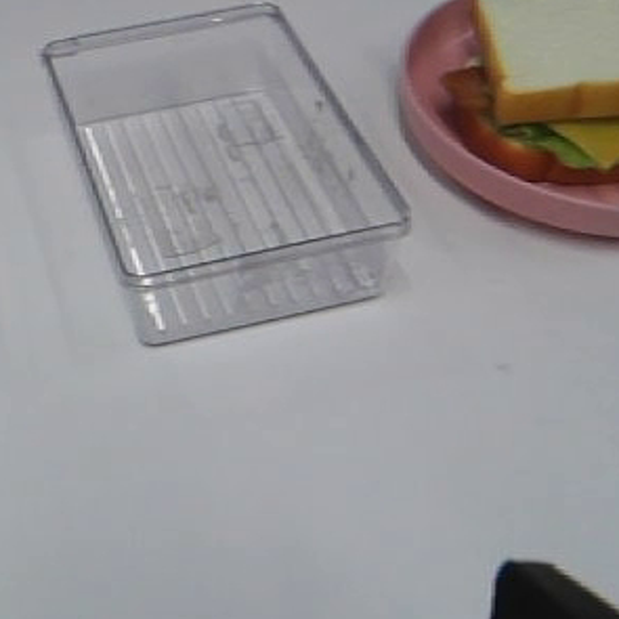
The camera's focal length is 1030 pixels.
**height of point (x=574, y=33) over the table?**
5.7 cm

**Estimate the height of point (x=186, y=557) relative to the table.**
0.0 cm

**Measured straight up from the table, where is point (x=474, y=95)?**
2.9 cm

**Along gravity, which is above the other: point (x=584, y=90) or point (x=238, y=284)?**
Point (x=584, y=90)

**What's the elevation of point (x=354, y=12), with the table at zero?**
0.0 cm

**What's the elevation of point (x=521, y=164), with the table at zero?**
1.7 cm

